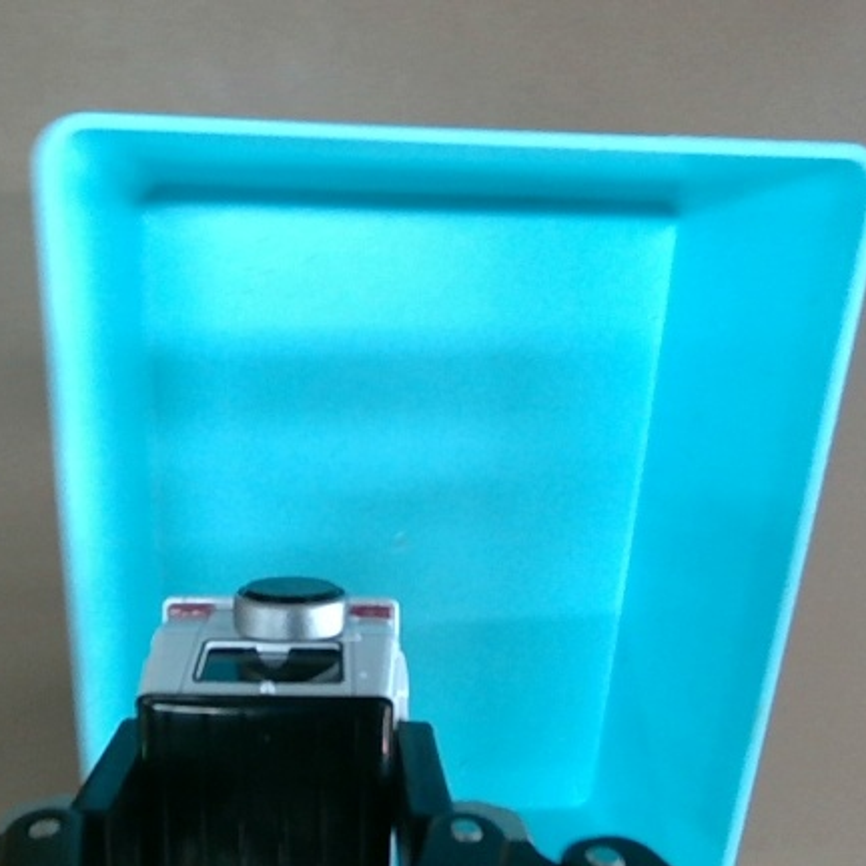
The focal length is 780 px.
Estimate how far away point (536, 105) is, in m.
0.304
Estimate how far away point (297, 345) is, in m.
0.324
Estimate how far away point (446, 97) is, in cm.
30.1
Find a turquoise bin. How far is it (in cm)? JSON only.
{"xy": [508, 381], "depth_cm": 33.5}
